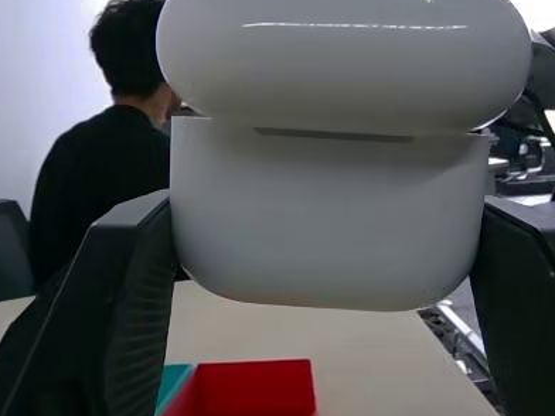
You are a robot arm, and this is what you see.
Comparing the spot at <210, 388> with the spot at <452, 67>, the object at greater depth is the spot at <210, 388>.
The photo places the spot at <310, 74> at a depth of 2.8 inches.
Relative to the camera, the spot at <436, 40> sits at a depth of 2.7 inches.
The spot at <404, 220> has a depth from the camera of 3.4 inches.
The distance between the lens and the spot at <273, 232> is 3.5 inches.
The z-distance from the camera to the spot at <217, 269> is 3.6 inches.
